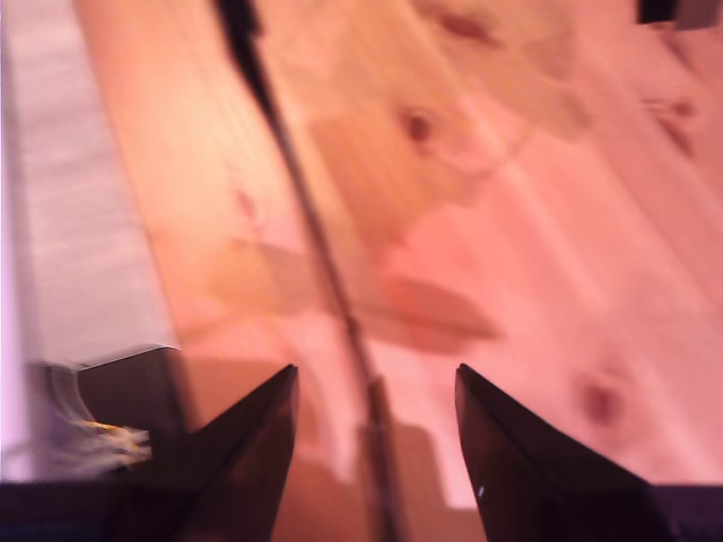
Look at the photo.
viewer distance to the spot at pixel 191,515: 72 mm
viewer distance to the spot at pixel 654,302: 239 mm
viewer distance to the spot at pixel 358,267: 228 mm
